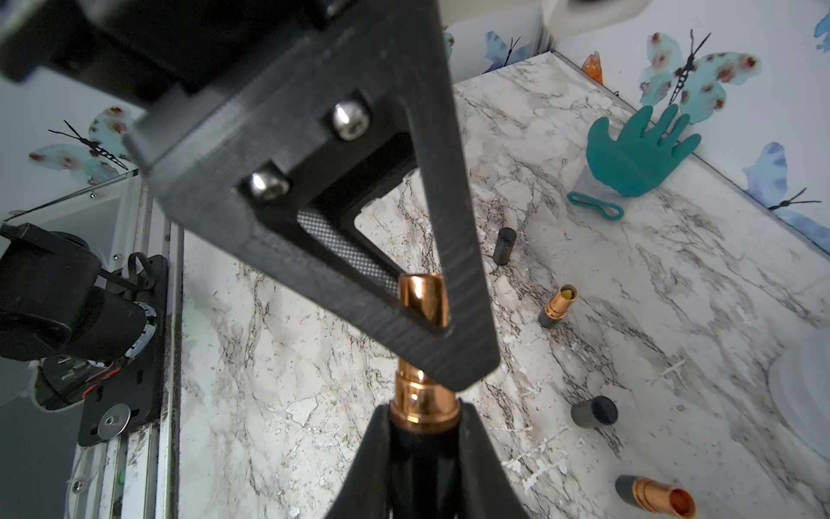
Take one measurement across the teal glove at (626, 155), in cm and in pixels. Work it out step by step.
Physical size: about 12.3 cm
Edge pixels: (594, 122), (656, 186)
Size in pixels = sqrt((656 - 594)^2 + (186 - 122)^2) = 89 px
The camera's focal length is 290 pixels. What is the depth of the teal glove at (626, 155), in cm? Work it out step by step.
Depth = focal length * physical size / size in pixels = 290 * 12.3 / 89 = 40.1 cm
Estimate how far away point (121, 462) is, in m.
0.278
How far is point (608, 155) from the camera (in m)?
0.401
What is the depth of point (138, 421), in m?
0.283
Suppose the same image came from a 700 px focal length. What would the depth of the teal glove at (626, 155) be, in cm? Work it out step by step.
Depth = focal length * physical size / size in pixels = 700 * 12.3 / 89 = 96.7 cm
